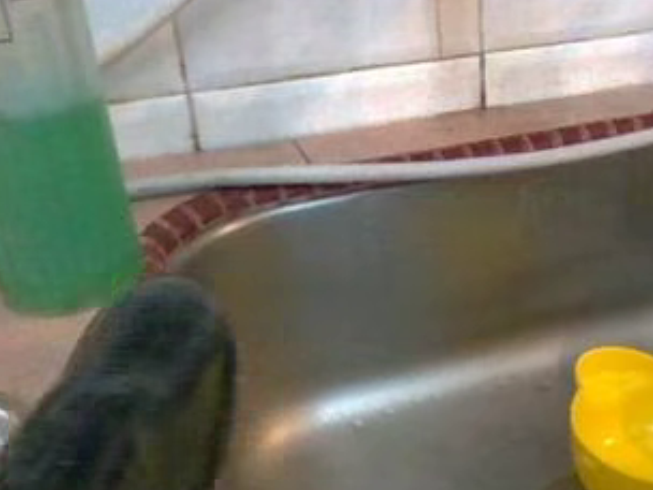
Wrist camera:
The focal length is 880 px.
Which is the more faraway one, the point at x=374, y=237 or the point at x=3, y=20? The point at x=374, y=237
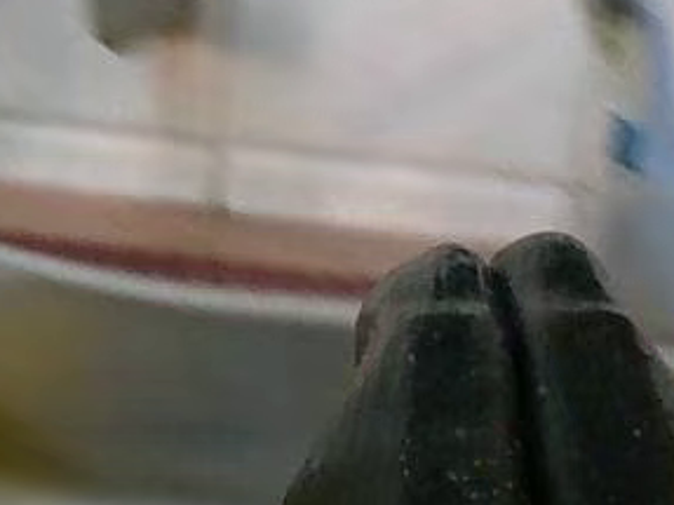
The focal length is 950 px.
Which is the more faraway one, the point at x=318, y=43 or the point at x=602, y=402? The point at x=318, y=43
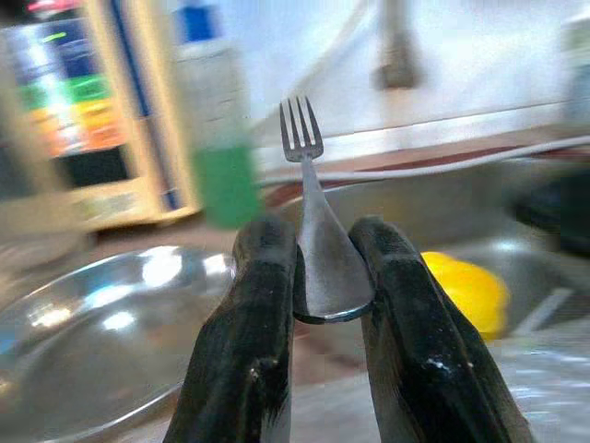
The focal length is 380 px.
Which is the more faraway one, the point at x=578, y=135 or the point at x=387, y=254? The point at x=578, y=135
